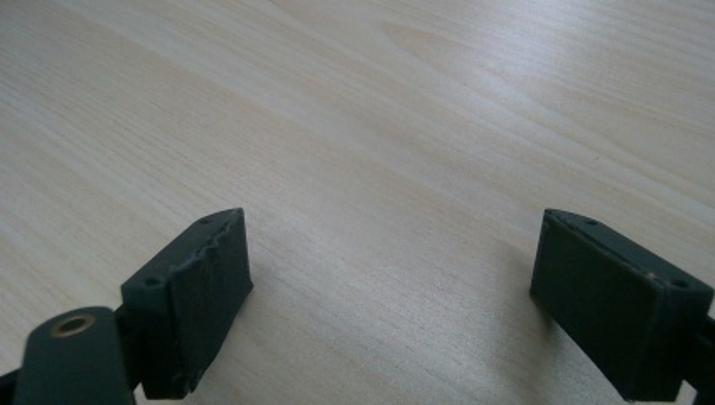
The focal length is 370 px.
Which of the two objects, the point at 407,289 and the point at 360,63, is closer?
the point at 407,289

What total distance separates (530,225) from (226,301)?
90 millimetres

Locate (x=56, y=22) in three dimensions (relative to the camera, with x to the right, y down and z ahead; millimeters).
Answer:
(-131, -78, 159)

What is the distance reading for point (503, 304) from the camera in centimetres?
10.2

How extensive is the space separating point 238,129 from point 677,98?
0.164 meters

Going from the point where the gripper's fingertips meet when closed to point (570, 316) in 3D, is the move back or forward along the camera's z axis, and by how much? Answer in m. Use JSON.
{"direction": "back", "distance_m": 0.035}

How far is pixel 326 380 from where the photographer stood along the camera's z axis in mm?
93

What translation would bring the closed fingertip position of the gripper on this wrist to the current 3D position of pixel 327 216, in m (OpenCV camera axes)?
(-0.018, -0.002, 0.002)

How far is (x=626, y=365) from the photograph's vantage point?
0.065 meters

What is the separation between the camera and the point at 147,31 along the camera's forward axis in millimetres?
157

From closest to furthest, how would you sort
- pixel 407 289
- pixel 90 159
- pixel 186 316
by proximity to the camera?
pixel 186 316, pixel 407 289, pixel 90 159

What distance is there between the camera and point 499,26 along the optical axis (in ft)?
0.516

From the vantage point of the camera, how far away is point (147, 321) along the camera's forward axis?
2.30 inches

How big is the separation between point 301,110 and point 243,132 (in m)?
0.022

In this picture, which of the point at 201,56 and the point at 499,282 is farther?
the point at 201,56

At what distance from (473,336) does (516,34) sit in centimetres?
12.7

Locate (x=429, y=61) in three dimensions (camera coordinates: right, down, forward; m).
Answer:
(0.029, -0.056, 0.147)

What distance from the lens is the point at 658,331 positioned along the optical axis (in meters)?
0.060

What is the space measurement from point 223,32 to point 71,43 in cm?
6.3

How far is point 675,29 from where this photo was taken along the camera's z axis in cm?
15.6

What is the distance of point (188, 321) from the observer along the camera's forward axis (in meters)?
0.062

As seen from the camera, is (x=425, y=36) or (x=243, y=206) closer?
(x=243, y=206)

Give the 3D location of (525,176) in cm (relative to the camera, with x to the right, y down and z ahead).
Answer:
(5.6, -0.9, 12.2)

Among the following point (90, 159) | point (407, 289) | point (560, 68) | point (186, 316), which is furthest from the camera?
point (560, 68)

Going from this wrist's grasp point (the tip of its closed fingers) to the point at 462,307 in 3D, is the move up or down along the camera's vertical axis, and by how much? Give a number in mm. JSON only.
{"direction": "down", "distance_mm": 23}

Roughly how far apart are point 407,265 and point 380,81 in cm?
7.4

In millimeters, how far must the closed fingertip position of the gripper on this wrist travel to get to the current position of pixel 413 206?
11
